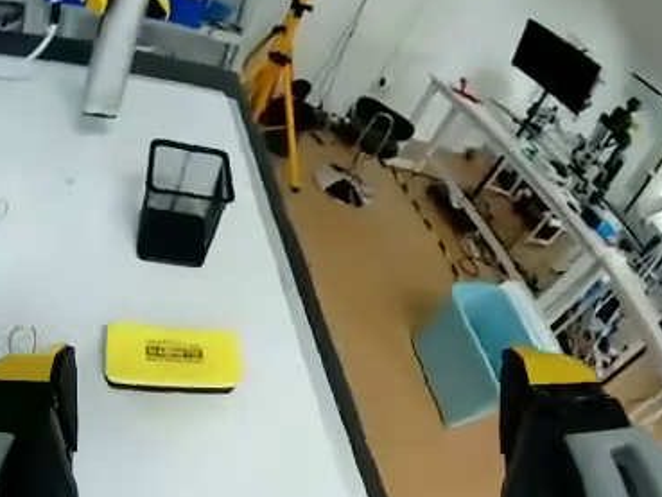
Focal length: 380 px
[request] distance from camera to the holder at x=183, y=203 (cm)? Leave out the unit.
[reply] 30.1
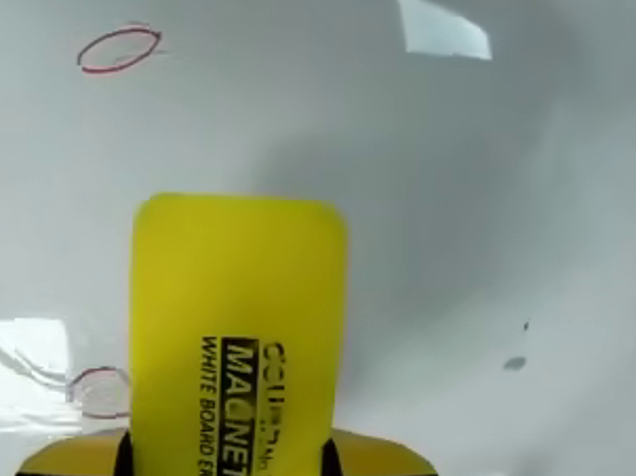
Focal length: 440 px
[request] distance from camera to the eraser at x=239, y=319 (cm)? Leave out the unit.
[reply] 9.0
